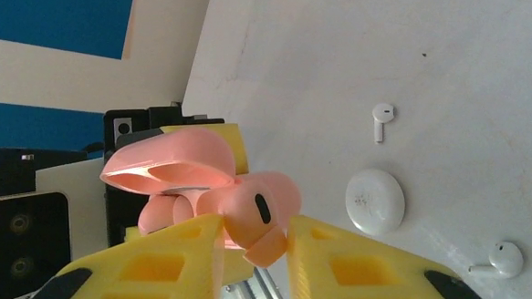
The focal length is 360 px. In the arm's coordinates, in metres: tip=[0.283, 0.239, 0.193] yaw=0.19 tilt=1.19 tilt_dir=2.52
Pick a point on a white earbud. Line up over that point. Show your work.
White earbud: pixel (505, 256)
Spot straight below the gripper: (256, 230)
Error right in the image ≈ -0.029 m (as if seen from straight overhead; perspective puts the point's pixel right of the landing spot)
Error up in the image ≈ -0.022 m
Image right, in the arm's axes = (cos(yaw), sin(yaw)) = (cos(0.19), sin(0.19)) = (0.982, 0.189)
Image up, in the arm's axes = (-sin(yaw), cos(yaw)) = (-0.189, 0.982)
Move = error right × image right + error up × image up = -0.029 × (0.982, 0.189) + (-0.022) × (-0.189, 0.982) = (-0.024, -0.027) m
Target = tip + move = (0.283, 0.239) + (-0.024, -0.027) = (0.259, 0.212) m
Distance to move = √((-0.024)² + (-0.027)²) = 0.036 m
Lined up to begin with (within 0.02 m)? 0.036 ≥ 0.02, so no
